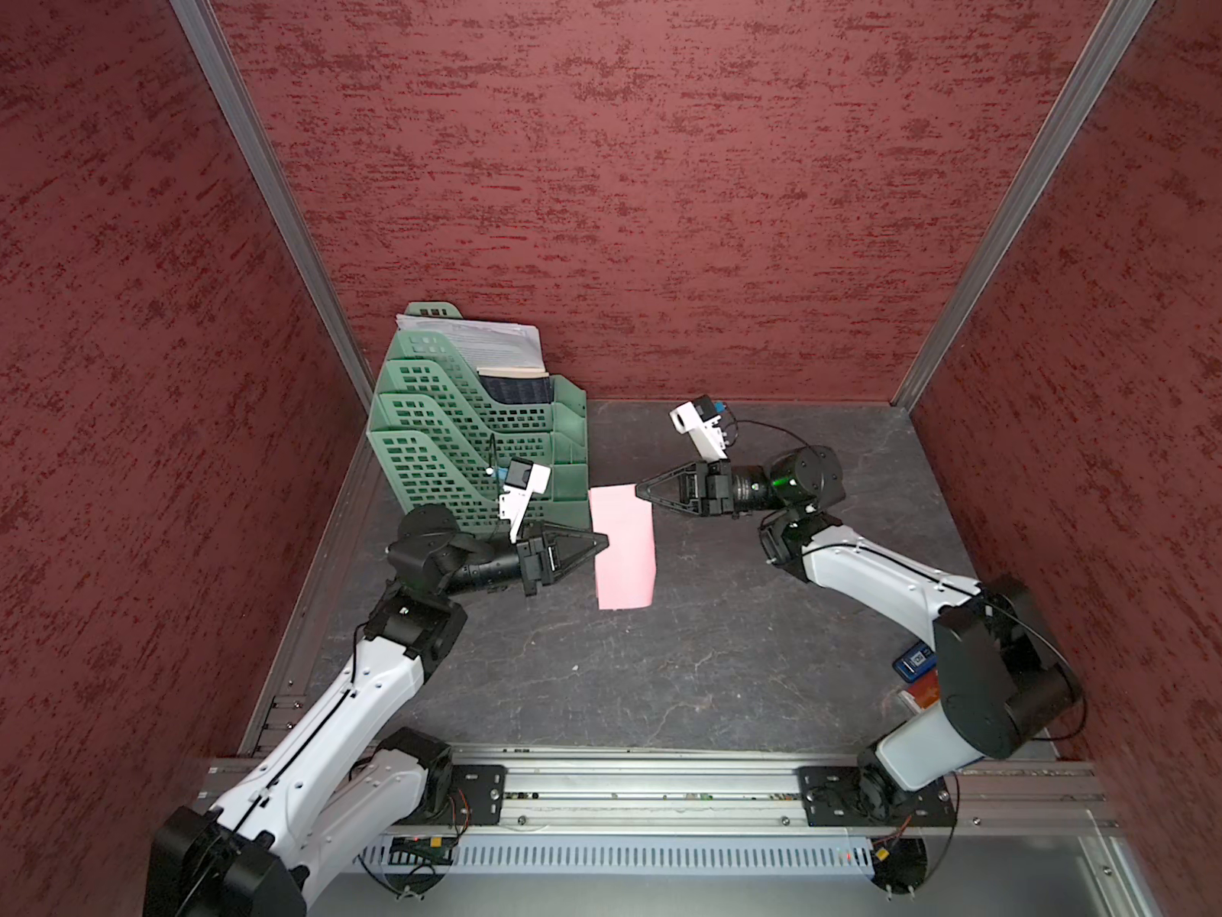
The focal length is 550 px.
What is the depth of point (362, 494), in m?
1.105
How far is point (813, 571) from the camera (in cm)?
63.1
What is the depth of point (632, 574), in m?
0.660
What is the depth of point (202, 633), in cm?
75.2
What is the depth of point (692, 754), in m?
0.809
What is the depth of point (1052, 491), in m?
0.856
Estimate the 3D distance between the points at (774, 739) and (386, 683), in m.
0.573
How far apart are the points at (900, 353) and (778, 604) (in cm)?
61.4
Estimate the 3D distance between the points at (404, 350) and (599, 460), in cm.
42.8
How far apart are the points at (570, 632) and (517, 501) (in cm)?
37.7
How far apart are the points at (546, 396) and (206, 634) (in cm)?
65.0
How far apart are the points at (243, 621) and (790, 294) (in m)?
1.078
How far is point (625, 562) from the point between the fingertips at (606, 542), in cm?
3.8
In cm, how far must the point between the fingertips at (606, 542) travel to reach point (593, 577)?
4.8
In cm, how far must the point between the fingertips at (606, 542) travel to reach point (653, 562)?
6.3
